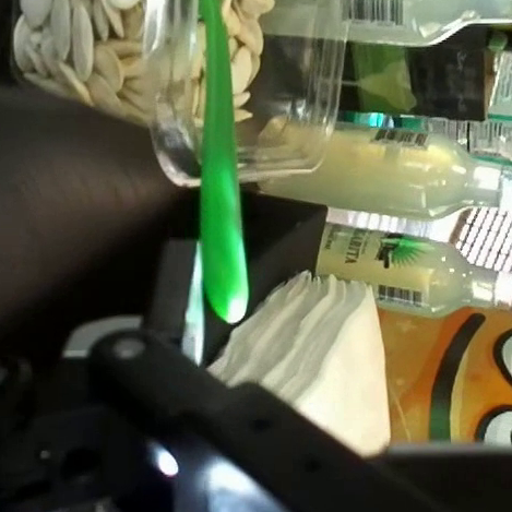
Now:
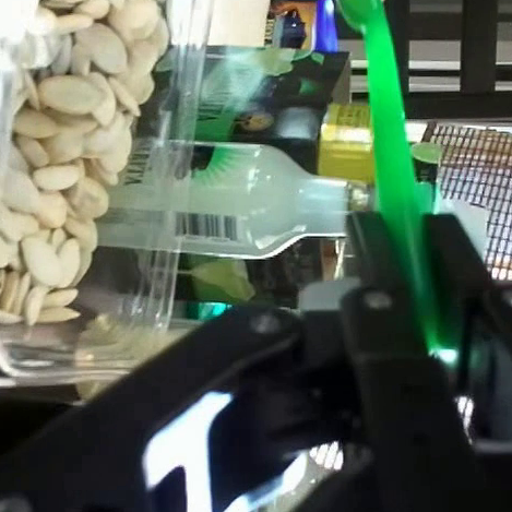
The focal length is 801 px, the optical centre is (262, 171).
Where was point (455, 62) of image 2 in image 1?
out of view
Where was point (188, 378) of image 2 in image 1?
on the gripper
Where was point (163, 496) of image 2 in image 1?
on the gripper
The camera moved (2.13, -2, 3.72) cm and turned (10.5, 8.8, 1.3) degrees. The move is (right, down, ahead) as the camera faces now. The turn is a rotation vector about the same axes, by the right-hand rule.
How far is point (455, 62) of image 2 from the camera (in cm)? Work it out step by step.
Match in image 1: out of view, so can't triangulate
Depth ≈ 244.2 cm
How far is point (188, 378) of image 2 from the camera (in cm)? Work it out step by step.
Match in image 1: it moves with the camera, so can't triangulate
Depth ≈ 10.6 cm
